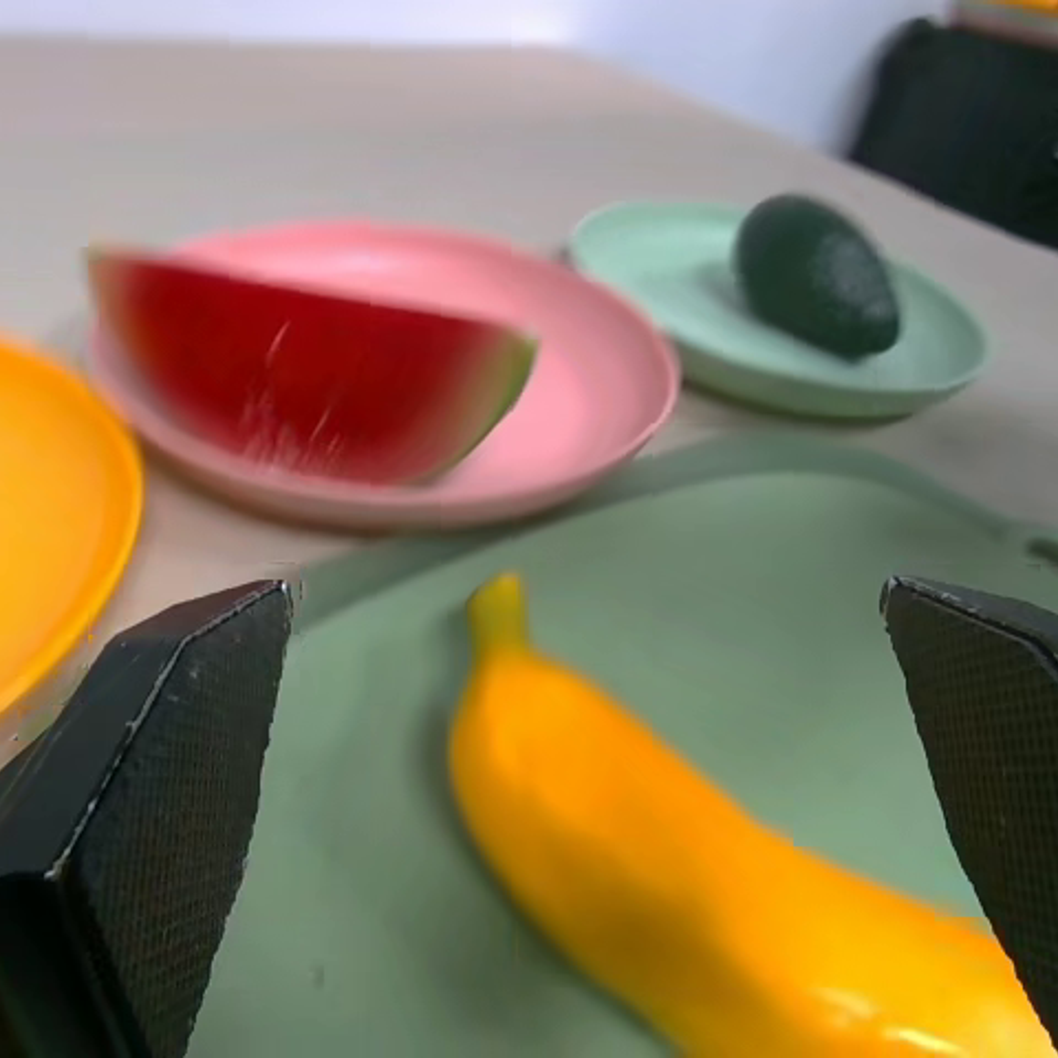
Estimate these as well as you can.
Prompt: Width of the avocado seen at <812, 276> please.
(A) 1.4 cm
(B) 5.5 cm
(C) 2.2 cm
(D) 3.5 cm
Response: (B)

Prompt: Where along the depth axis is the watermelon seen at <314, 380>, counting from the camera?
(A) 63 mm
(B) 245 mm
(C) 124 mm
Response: (B)

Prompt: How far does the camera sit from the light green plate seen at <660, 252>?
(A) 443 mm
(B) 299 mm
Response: (A)

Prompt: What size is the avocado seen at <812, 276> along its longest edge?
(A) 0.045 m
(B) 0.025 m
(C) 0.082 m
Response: (C)

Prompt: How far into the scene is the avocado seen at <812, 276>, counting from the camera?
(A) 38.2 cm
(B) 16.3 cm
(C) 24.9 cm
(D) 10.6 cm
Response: (A)

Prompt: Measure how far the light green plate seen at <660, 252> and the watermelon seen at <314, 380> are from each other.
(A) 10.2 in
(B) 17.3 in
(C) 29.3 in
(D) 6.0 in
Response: (A)

